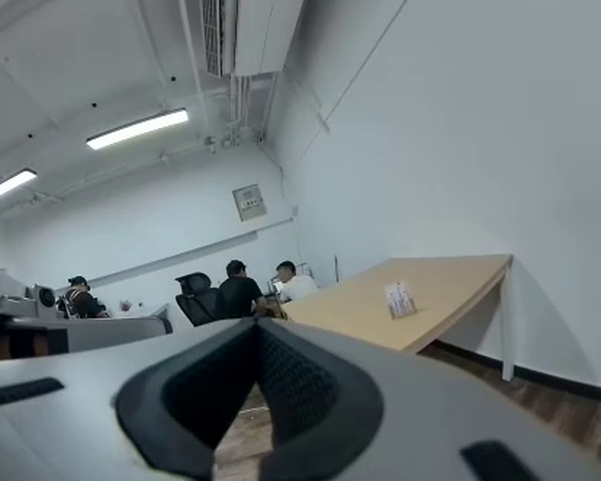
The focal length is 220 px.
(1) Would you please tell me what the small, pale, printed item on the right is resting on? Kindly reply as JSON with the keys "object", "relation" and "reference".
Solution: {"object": "small pale printed item", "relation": "on", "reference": "light wooden table"}
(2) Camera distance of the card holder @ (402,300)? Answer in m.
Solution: 0.91
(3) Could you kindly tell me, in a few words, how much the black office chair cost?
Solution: Sorry, the photo can't show that.
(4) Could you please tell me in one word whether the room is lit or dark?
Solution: Lit
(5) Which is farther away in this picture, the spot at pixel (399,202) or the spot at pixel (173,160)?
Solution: spot at pixel (173,160)
